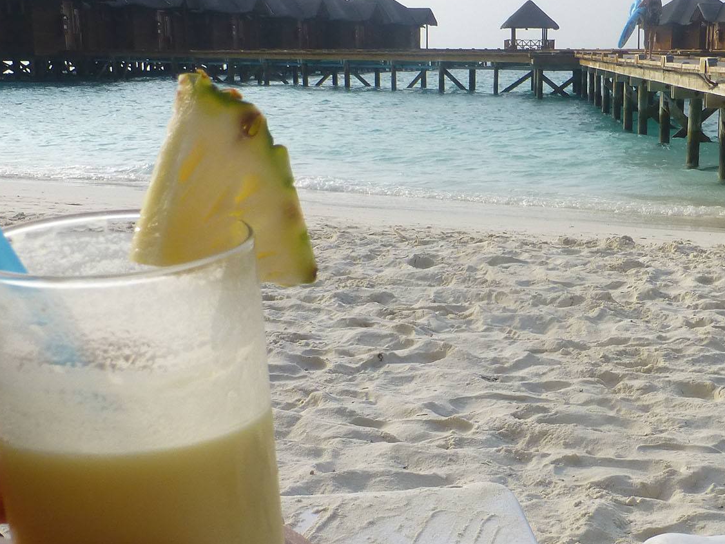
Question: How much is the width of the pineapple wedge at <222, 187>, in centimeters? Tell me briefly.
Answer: The pineapple wedge at <222, 187> measures 3.7 cm across.

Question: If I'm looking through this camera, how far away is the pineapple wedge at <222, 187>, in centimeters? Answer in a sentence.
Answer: The estimated depth of the pineapple wedge at <222, 187> from the camera is 28.5 cm.

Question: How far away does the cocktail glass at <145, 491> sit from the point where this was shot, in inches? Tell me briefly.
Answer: The cocktail glass at <145, 491> sits 11.1 in from the camera.

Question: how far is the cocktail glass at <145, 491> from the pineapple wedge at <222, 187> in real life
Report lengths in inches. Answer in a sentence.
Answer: Taking depth into account, the pineapple wedge at <222, 187> and the cocktail glass at <145, 491> are 2.8 in apart.

